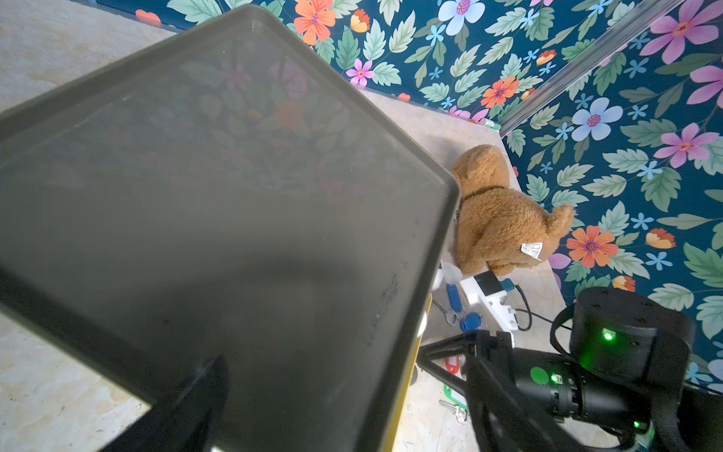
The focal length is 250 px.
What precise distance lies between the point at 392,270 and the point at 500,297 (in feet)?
0.789

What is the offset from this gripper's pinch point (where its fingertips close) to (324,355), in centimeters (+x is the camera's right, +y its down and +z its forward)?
(-1.2, 0.7, 2.6)

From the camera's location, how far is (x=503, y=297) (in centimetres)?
32.0

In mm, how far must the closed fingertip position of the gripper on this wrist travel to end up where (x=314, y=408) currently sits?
33

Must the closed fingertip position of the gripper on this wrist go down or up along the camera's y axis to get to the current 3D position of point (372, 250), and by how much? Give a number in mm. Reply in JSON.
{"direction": "up", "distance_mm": 37}

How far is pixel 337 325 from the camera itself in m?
0.129

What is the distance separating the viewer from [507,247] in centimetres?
39.2

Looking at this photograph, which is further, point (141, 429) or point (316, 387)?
point (316, 387)

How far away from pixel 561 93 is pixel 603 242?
0.356 metres

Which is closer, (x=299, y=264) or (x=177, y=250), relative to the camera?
(x=177, y=250)

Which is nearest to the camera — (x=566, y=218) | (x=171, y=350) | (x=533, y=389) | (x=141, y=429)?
(x=141, y=429)

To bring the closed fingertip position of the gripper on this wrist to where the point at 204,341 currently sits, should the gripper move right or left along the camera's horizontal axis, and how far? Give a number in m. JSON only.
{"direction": "left", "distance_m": 0.060}

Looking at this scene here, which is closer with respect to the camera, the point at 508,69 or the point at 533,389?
the point at 533,389

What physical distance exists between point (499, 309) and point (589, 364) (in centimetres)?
9.3

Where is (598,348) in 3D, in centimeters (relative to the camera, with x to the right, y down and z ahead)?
(21.8, 9.9, 22.0)

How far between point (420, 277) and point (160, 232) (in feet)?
0.459

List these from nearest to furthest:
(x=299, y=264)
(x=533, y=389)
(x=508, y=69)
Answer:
1. (x=299, y=264)
2. (x=533, y=389)
3. (x=508, y=69)

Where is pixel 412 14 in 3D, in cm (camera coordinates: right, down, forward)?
(11.5, -36.7, 46.1)

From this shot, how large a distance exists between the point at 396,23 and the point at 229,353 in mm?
563

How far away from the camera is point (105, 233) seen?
103 millimetres

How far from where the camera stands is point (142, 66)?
5.18 inches

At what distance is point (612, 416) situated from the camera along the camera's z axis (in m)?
0.222

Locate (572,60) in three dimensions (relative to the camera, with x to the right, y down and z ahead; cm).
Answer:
(52.5, -36.9, 58.9)

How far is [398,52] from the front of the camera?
1.703 feet

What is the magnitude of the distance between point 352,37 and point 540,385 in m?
0.571

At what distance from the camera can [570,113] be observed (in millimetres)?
614

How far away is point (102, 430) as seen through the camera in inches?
8.75
